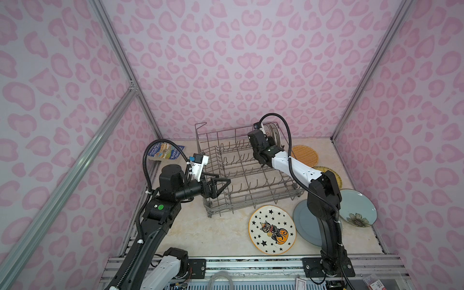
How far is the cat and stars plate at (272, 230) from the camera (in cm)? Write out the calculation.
Edge pixels: (248, 230), (296, 230)
Real size ≈ 22.2 cm
Size in the image = 296 - 248 = 48 px
Focal length ≈ 180 px
Depth = focal length × real size / size in the image = 180 × 22.2 / 48 = 83.2 cm
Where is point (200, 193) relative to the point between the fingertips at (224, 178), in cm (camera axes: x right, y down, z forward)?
-7.3, 4.2, -6.5
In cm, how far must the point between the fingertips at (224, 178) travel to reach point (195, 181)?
11.4
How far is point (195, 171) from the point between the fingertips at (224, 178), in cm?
11.5
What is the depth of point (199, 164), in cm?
61.2
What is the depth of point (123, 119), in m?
0.888
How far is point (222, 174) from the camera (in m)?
0.998
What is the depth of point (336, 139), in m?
1.245
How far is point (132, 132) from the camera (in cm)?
96.6
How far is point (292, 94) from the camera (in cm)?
102.4
